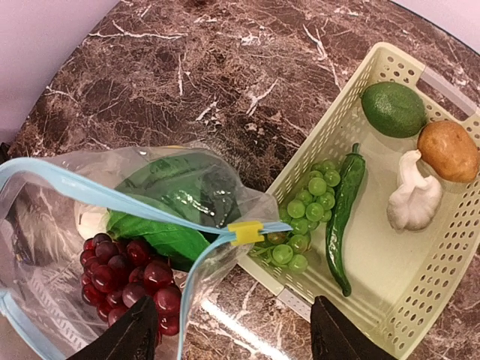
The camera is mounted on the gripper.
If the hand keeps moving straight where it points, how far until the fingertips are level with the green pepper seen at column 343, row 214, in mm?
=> Around 155 millimeters.
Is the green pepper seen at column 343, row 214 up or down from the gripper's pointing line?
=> Down.
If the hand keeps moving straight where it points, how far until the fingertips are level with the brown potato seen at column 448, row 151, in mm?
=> Around 152 millimeters.
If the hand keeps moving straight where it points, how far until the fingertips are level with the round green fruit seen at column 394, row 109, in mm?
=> Around 190 millimeters.
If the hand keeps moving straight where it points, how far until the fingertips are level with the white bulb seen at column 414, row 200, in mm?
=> Around 146 millimeters.
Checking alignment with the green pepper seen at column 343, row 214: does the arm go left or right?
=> Right.
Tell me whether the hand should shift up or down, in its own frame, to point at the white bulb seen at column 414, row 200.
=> Down.
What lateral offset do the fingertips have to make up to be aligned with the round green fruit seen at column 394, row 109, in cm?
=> Right 17.8 centimeters.
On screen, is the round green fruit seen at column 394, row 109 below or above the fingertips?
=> Above.
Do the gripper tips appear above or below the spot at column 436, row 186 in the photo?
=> Below.
